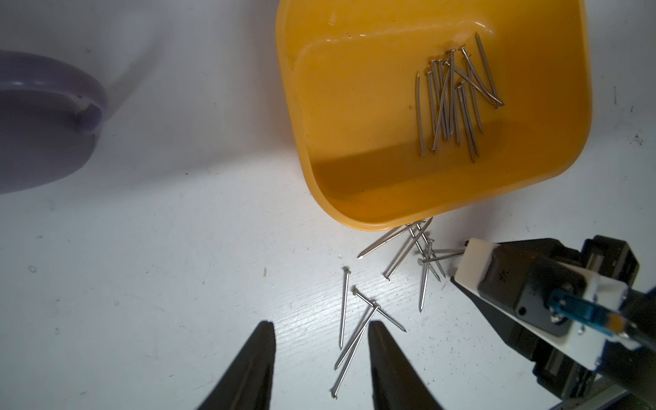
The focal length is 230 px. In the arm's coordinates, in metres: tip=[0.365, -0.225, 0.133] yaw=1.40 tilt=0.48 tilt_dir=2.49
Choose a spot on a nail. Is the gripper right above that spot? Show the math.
Nail: at (356, 292)
Spot straight below the gripper: (294, 253)
Offset right in the image ~ 0.059 m
Offset up in the image ~ -0.038 m
Image right, in the arm's axes = (cos(yaw), sin(yaw)) = (cos(1.40), sin(1.40)) = (0.170, 0.985)
Image up, in the arm's axes = (-sin(yaw), cos(yaw)) = (-0.985, 0.170)
Move = offset right * image right + offset up * image up = 0.059 * (0.170, 0.985) + (-0.038) * (-0.985, 0.170) = (0.047, 0.052) m
Target = tip + move = (0.365, -0.225) + (0.047, 0.052) = (0.412, -0.173) m
Distance to move = sqrt(0.047**2 + 0.052**2) = 0.070 m
Lined up (within 0.02 m)? 0.070 >= 0.02, so no
